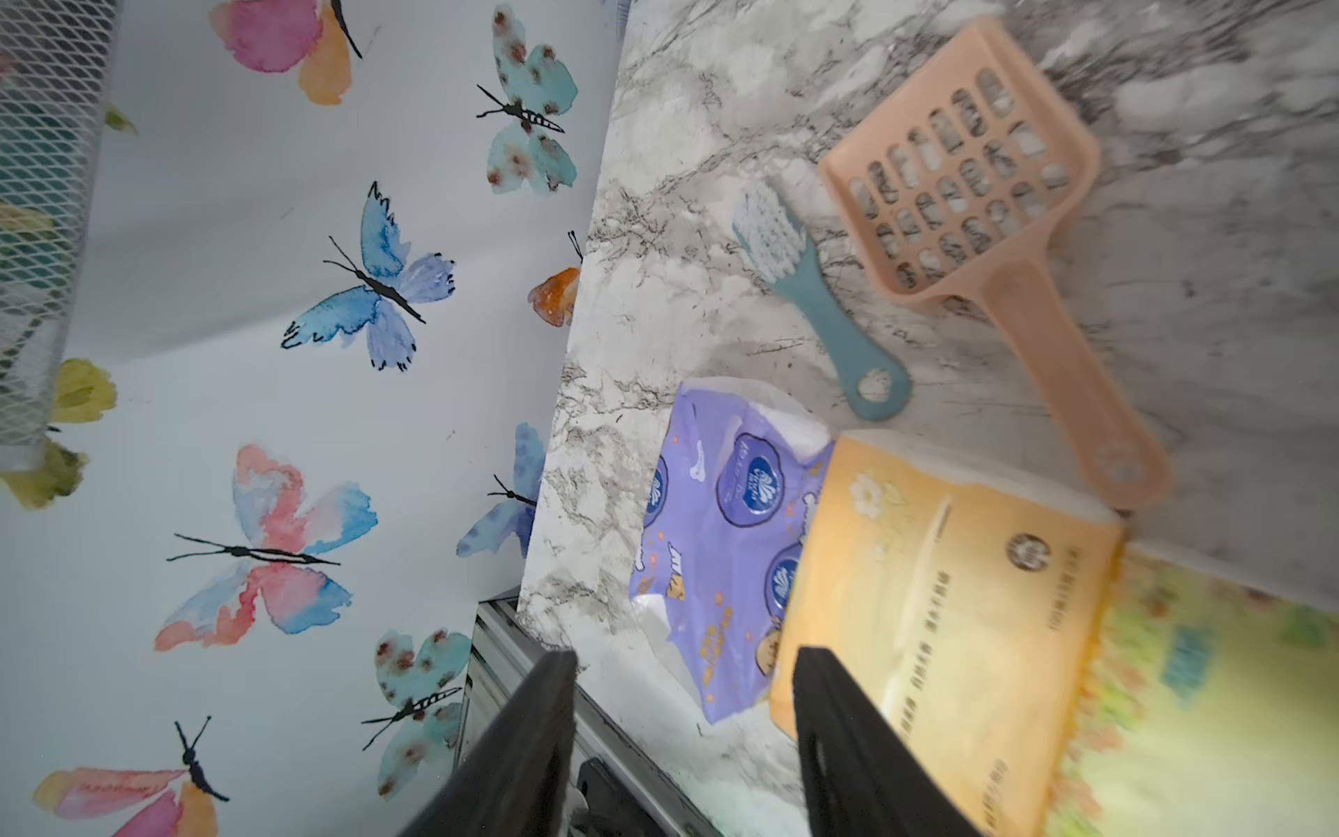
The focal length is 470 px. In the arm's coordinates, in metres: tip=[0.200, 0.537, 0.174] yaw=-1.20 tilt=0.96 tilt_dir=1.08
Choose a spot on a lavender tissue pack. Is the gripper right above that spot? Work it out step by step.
Lavender tissue pack: at (736, 480)
Spot straight below the gripper: (886, 610)
Gap right in the picture ≈ -0.069 m
Gap up in the picture ≈ 0.049 m
Picture right, in the arm's axes = (cos(yaw), sin(yaw)) = (cos(-1.20), sin(-1.20)) = (0.362, -0.932)
Picture up, in the arm's axes = (-sin(yaw), cos(yaw)) = (0.932, 0.362)
Move = gap right * picture right + gap up * picture up = -0.069 * (0.362, -0.932) + 0.049 * (0.932, 0.362) = (0.021, 0.082) m
Goal = tip + move = (0.200, 0.537) + (0.021, 0.082) = (0.221, 0.619) m
Distance to move = sqrt(0.021^2 + 0.082^2) = 0.085 m
Lined up (within 0.02 m)? 0.085 >= 0.02, so no
